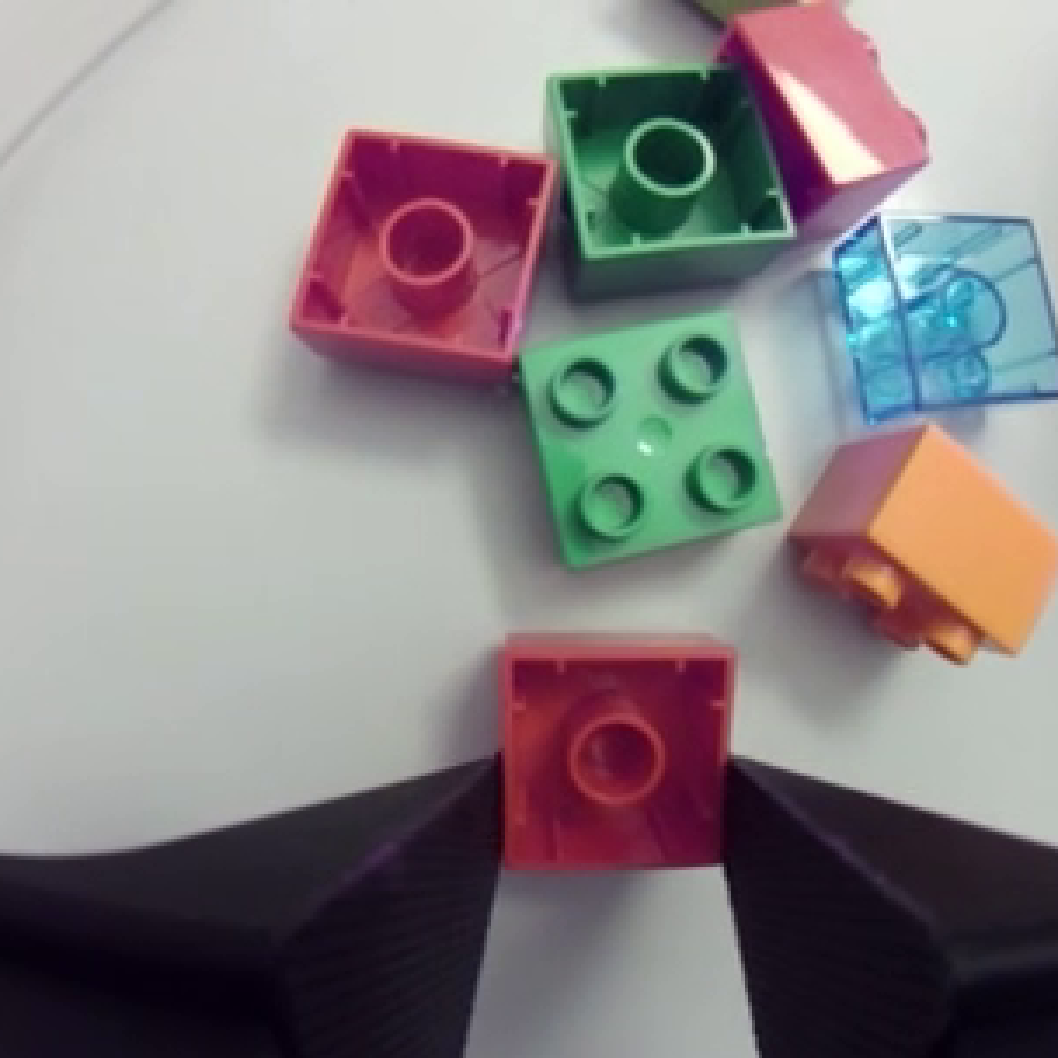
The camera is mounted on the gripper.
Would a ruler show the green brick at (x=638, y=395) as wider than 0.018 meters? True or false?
True.

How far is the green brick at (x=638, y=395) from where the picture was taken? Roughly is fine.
Approximately 11 centimeters.

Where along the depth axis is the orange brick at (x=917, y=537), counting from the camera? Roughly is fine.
Approximately 10 centimeters.

